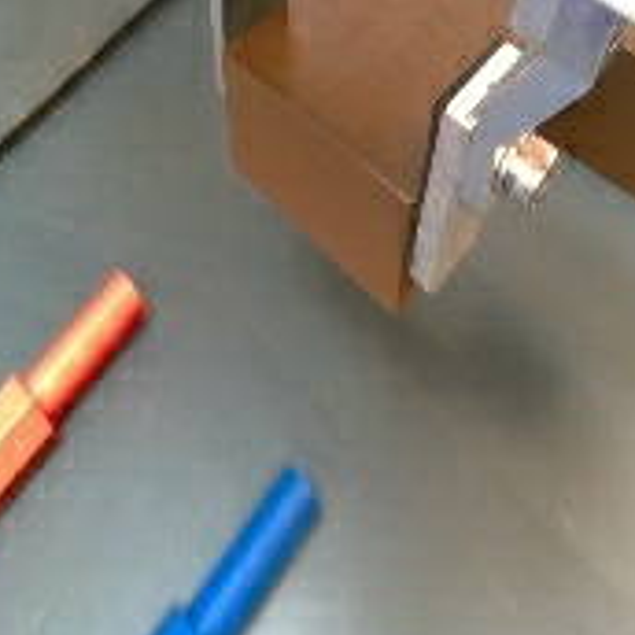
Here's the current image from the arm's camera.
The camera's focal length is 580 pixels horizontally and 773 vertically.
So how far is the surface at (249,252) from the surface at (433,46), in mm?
105
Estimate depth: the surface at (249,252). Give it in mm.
236
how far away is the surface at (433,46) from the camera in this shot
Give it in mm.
159
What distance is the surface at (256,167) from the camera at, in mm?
171
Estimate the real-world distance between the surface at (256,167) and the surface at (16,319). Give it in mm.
122
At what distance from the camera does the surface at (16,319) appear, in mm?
228
